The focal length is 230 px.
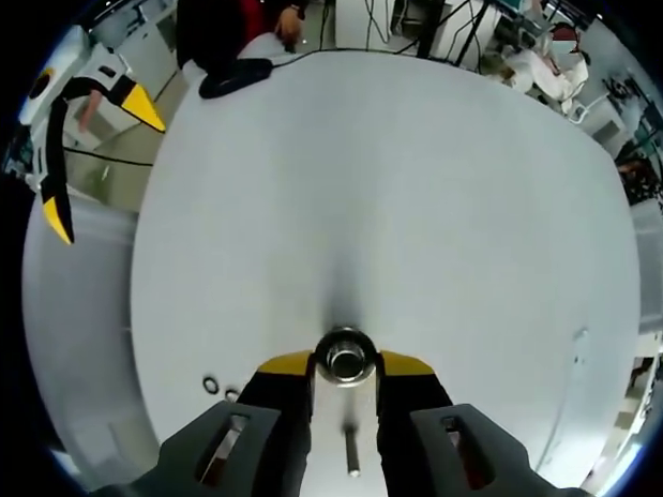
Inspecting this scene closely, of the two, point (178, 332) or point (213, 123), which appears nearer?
point (178, 332)

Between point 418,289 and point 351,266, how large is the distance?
0.195 ft

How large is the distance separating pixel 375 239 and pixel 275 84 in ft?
0.788

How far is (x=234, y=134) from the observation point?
219 mm

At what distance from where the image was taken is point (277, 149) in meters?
0.211

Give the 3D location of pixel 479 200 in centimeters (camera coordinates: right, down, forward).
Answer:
(15.1, -5.0, 19.5)

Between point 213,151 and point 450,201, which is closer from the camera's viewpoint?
point 450,201

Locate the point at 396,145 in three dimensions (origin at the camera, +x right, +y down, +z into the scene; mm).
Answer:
(66, -106, 209)

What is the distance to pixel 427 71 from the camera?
24.0cm

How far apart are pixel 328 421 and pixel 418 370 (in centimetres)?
13.0

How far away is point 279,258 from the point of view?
0.614 feet

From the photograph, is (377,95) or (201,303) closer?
(201,303)

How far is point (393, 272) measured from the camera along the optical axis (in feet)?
0.598

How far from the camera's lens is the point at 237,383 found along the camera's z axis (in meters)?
0.165

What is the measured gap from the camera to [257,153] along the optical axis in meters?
0.211

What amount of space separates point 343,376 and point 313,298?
8.3 cm

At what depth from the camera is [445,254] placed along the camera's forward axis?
18.4 cm

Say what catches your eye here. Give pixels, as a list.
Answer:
- round metal ring (347,342)
